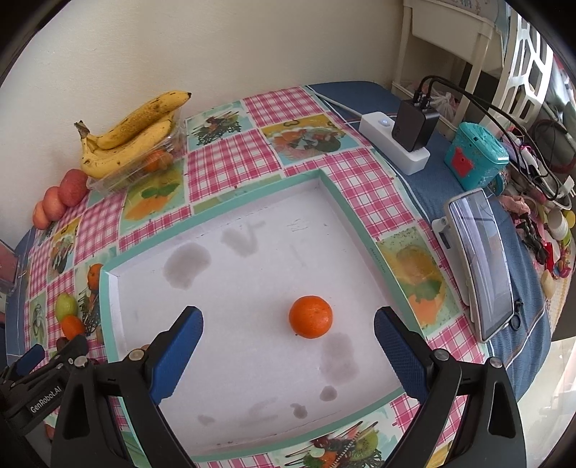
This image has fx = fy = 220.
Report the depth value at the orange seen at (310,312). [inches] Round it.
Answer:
7 inches
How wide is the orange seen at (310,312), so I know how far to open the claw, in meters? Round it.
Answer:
0.04 meters
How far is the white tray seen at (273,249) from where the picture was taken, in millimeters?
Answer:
226 millimeters
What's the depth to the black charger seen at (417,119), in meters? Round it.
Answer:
0.20 meters
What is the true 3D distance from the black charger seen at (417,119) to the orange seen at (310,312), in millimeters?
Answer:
253 millimeters
